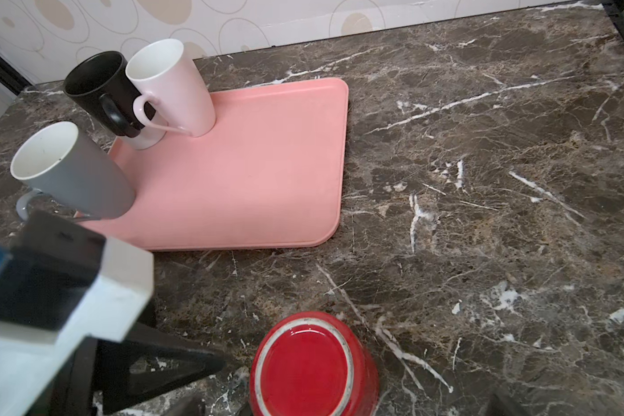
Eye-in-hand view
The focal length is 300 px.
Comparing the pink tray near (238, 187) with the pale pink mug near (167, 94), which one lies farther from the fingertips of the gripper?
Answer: pale pink mug
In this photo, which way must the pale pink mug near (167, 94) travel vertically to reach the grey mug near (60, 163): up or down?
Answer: down
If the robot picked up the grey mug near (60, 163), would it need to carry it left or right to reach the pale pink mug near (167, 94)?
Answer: right
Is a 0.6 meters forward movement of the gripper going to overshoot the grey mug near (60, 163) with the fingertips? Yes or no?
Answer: Yes
